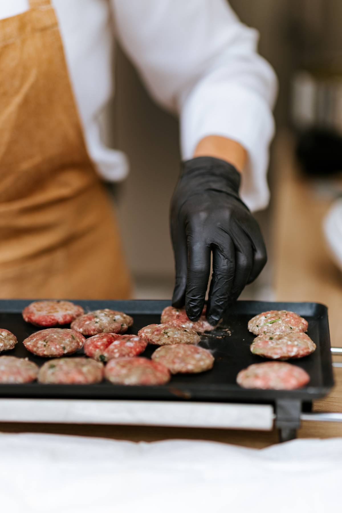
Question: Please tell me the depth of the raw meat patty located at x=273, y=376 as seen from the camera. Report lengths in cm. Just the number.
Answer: 78.7

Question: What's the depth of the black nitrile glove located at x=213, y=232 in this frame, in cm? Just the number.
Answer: 94.4

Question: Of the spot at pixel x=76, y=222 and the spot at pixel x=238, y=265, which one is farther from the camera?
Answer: spot at pixel x=76, y=222

